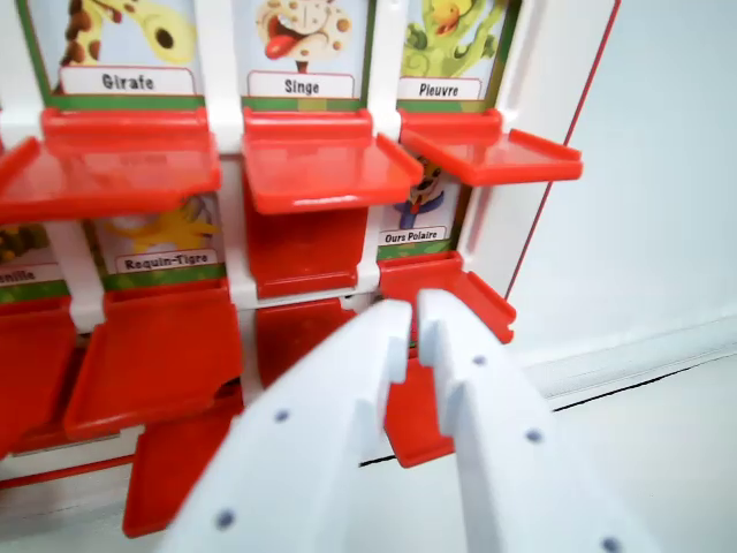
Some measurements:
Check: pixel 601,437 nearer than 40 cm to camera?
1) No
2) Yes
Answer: 2)
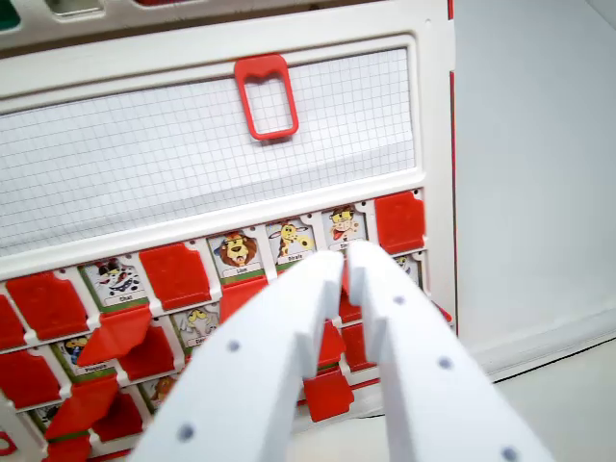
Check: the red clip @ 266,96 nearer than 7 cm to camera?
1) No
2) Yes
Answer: 1)
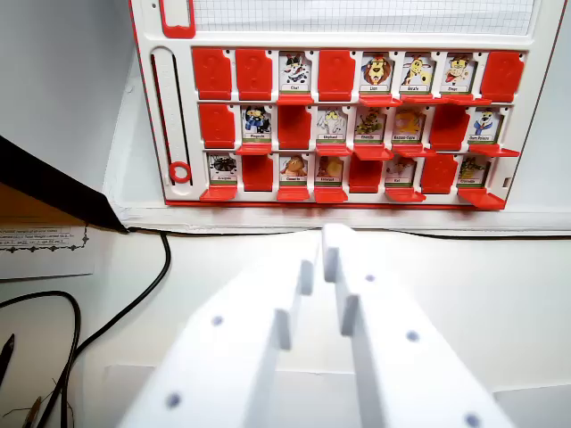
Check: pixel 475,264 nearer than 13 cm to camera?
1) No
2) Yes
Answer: 1)
